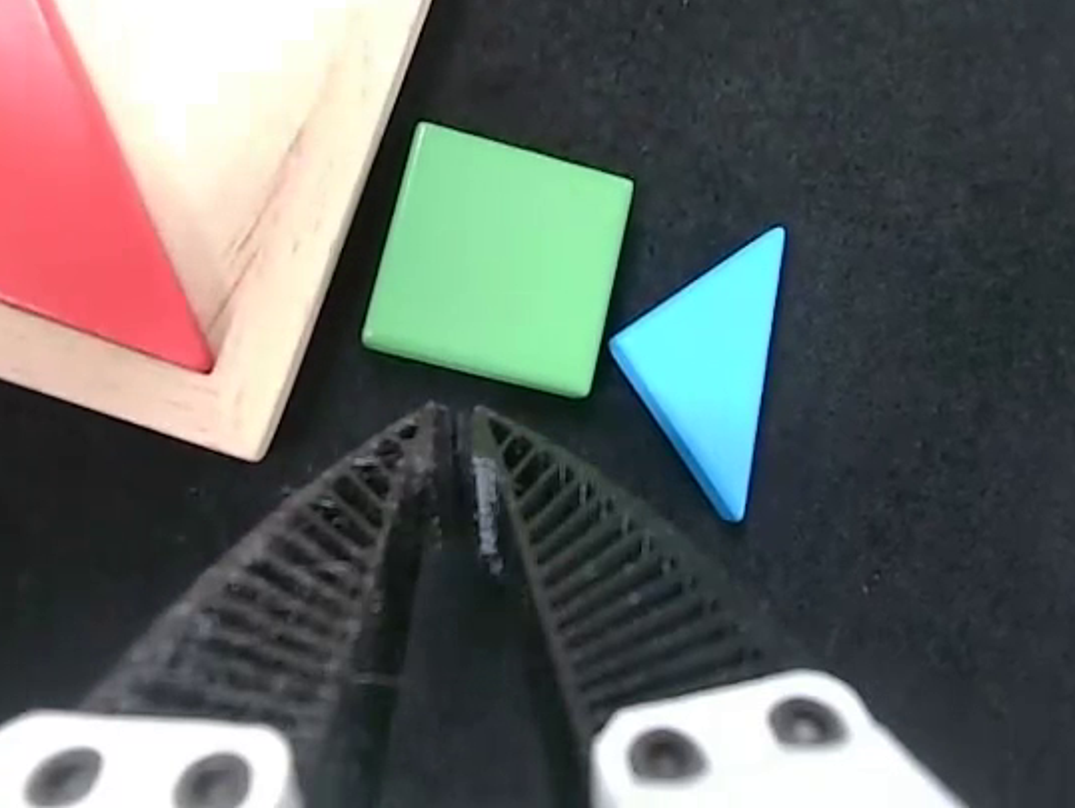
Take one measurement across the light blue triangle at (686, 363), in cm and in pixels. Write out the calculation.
Actual span ≈ 2.5 cm
Edges: (613, 353), (765, 375)
Apparent span = √((765 − 613)² + (375 − 353)²) = 154 px
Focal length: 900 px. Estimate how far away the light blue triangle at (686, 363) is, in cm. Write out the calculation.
Depth = focal length × actual span / apparent span = 900 × 2.5 / 154 = 14.6 cm
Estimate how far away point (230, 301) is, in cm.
14.2
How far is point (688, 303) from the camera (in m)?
0.150
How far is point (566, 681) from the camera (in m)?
0.086
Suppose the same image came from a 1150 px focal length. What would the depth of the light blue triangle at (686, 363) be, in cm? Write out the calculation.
Depth = focal length × actual span / apparent span = 1150 × 2.5 / 154 = 18.7 cm
